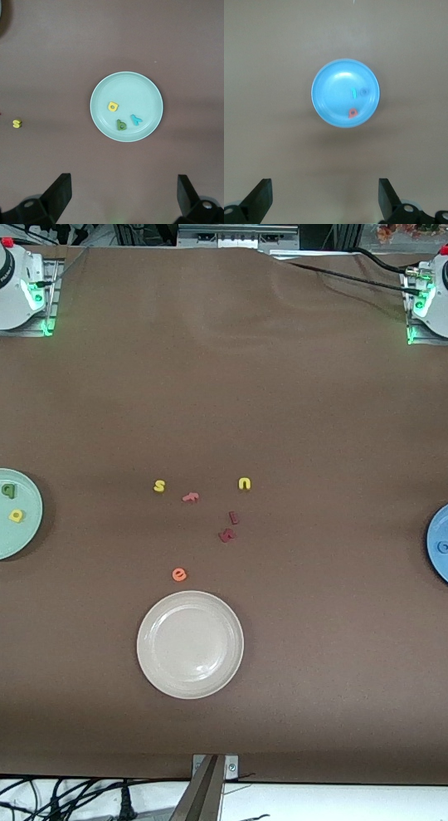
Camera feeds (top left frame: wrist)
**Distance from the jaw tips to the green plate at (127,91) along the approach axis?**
roughly 34.7 centimeters

